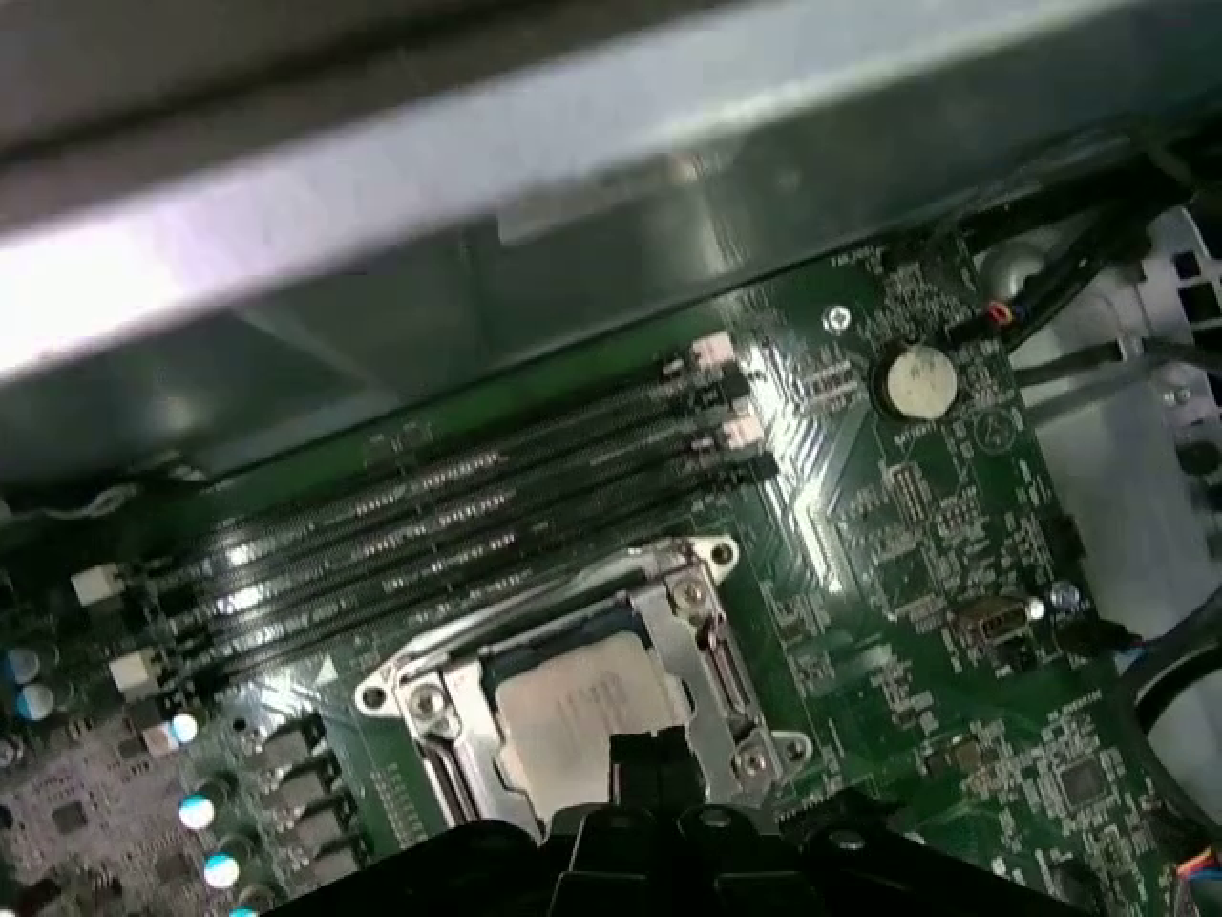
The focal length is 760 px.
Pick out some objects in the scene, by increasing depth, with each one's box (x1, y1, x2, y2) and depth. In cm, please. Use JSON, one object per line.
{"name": "silver cylindrical capacitor", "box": [15, 682, 59, 722], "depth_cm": 16.9}
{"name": "black cable", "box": [1113, 588, 1222, 844], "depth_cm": 17.3}
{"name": "silver cylindrical capacitor", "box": [178, 776, 231, 831], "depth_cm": 17.3}
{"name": "silver cylindrical capacitor", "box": [170, 711, 200, 745], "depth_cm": 17.3}
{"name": "silver cylindrical capacitor", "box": [204, 835, 254, 890], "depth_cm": 17.3}
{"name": "black memory slot", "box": [166, 367, 748, 608], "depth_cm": 18.2}
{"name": "metal CPU socket", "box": [355, 537, 811, 837], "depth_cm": 18.3}
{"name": "black memory slot", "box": [202, 420, 718, 617], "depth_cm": 18.7}
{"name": "black memory slot", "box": [176, 451, 724, 646], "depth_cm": 18.8}
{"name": "black memory slot", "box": [183, 455, 777, 695], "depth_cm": 19.3}
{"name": "green motherboard", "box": [0, 246, 1174, 917], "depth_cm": 20.5}
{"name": "black cable", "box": [1144, 338, 1222, 376], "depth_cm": 21.7}
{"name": "black cable", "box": [1002, 180, 1190, 352], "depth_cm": 21.8}
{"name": "black cable", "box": [1136, 646, 1222, 732], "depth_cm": 21.9}
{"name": "black cable", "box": [1014, 342, 1123, 386], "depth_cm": 23.0}

